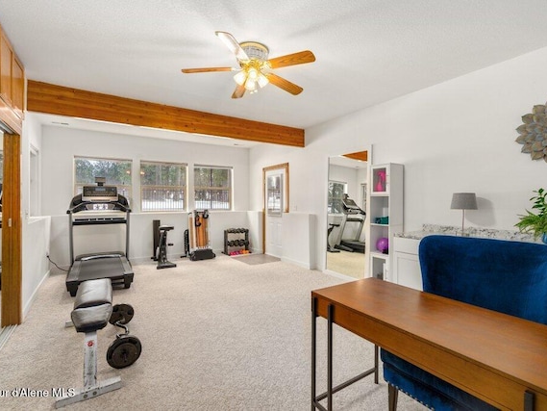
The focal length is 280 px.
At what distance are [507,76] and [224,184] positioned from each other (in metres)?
6.18

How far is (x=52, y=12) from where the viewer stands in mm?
2286

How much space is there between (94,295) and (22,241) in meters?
1.47

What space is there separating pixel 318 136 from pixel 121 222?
4.20 metres

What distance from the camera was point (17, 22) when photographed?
2413 millimetres

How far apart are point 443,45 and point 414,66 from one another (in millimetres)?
427

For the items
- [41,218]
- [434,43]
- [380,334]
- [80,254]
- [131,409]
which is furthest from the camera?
[80,254]

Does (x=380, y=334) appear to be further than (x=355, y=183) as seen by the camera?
No

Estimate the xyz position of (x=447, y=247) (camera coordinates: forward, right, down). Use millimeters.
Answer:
(1754, 1102, 268)

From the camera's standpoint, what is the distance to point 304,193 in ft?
19.4

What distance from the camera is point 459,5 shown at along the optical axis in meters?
2.10

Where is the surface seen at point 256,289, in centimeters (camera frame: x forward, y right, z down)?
(430, -26, 127)

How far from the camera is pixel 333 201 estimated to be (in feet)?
17.2

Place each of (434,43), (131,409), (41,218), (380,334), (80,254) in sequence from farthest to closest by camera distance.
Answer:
(80,254) > (41,218) > (434,43) > (131,409) > (380,334)

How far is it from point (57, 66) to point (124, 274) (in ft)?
9.11

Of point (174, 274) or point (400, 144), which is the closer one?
point (400, 144)

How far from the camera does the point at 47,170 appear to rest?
5.60m

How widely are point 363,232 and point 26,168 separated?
4.72m

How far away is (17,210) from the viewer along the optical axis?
9.77 ft

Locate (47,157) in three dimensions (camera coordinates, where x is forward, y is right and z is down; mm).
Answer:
(5599, -4364, -930)

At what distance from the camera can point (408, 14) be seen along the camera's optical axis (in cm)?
222

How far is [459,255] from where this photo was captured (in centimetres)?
170

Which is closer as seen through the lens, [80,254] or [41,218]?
[41,218]
